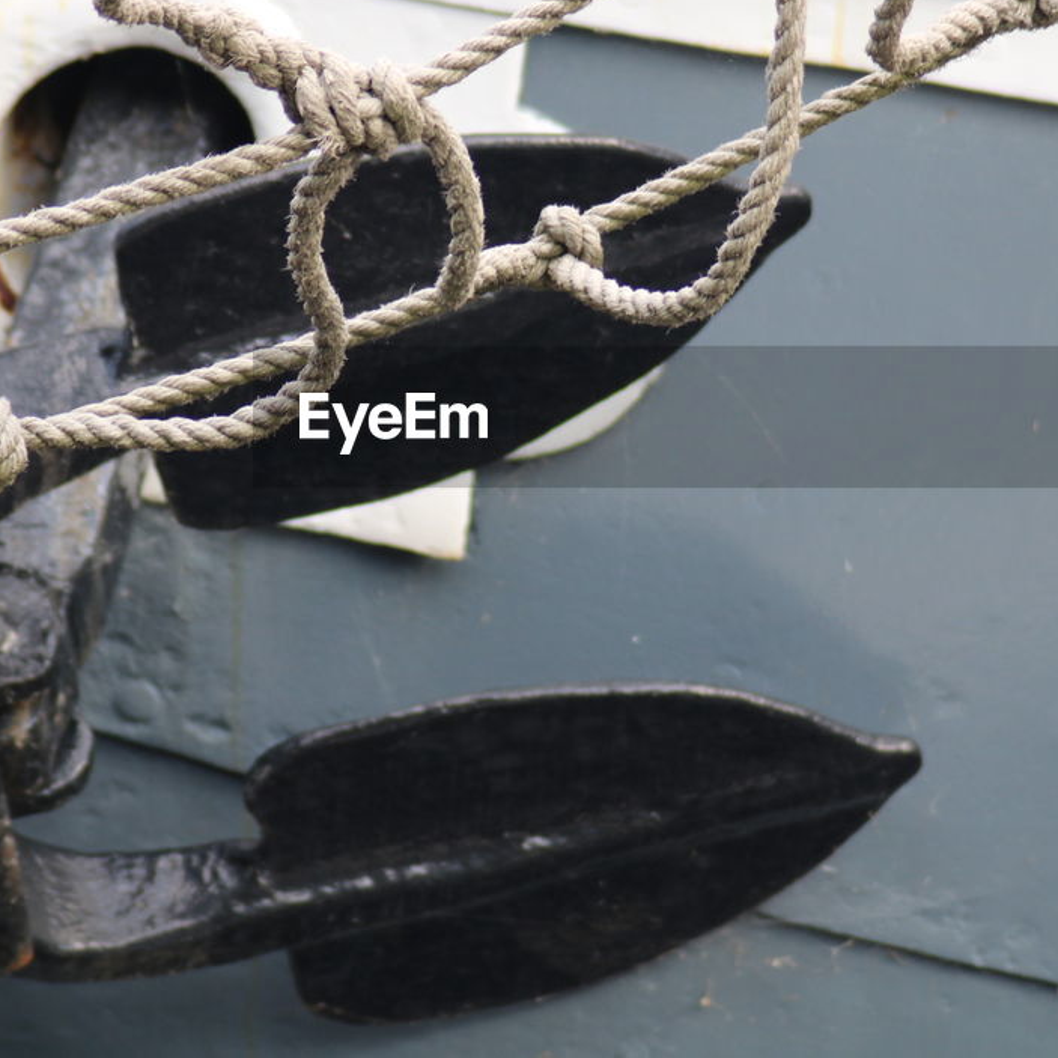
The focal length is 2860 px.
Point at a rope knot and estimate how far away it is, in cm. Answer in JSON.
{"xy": [354, 104], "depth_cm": 167.2}
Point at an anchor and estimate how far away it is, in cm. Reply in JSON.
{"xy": [336, 804], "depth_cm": 233.9}
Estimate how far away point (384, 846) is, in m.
2.365
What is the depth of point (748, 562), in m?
2.453
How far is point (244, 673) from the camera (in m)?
2.520
